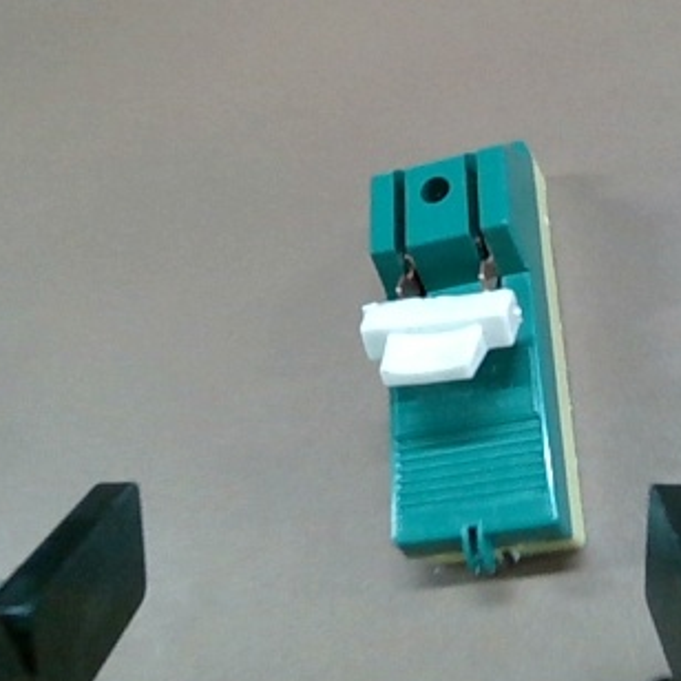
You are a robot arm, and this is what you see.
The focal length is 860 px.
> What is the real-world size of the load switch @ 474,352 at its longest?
108 millimetres
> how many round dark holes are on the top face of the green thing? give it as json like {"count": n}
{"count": 1}
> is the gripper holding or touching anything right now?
no, the gripper is open and isn't holding anything.
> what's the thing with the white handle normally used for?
switching an electrical circuit on and off
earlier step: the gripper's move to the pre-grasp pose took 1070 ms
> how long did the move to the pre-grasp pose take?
1070 ms
